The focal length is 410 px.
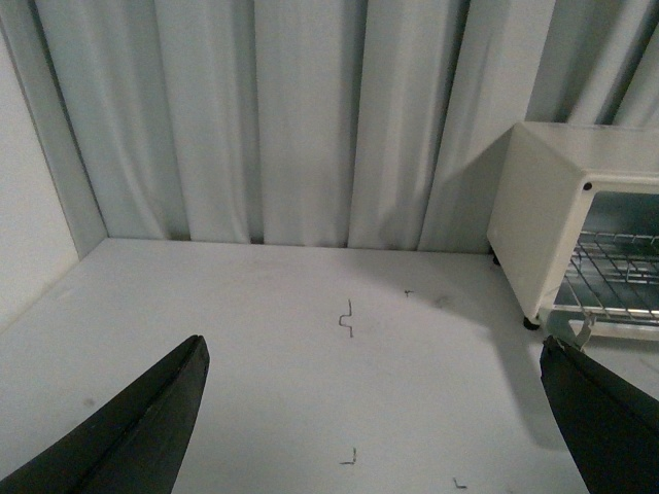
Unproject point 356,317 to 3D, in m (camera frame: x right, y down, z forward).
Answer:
(0.034, 0.080, 0.509)

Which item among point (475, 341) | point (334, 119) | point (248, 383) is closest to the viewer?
point (248, 383)

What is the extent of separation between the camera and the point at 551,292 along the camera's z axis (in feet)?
1.466

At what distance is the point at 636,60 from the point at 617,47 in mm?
43

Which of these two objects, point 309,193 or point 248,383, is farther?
point 309,193

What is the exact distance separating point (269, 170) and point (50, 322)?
1.087ft

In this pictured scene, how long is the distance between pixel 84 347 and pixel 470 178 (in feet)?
1.731

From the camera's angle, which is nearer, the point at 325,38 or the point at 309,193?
the point at 325,38

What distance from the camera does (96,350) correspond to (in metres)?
0.451

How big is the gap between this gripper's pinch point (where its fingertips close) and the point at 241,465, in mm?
300

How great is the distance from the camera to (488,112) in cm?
52.4

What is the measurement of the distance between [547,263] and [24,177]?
2.016 ft

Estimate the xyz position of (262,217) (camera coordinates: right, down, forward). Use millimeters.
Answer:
(-104, -54, 634)

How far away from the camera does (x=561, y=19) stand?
0.483 m

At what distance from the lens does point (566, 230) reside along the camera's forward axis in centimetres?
40.6

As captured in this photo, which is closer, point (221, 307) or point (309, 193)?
point (221, 307)

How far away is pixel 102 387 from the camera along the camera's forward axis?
0.409 metres

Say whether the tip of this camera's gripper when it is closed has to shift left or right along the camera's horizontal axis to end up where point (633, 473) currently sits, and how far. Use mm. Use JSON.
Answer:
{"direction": "right", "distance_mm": 46}

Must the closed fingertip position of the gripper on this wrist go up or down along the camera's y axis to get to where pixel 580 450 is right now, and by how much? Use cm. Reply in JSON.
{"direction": "down", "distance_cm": 2.0}

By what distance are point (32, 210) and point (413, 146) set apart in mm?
496

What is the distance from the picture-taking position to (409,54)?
489 mm

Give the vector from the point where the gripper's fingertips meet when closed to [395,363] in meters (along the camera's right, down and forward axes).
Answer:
(0.063, 0.099, 0.343)

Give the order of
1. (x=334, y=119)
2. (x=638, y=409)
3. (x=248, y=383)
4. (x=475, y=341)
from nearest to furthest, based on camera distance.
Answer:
(x=638, y=409) → (x=248, y=383) → (x=475, y=341) → (x=334, y=119)

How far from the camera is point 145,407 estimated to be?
0.073 metres

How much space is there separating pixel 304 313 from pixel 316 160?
0.696 ft

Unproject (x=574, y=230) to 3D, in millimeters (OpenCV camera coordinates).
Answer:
(244, -23, 407)

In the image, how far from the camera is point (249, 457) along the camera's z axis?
13.75 inches
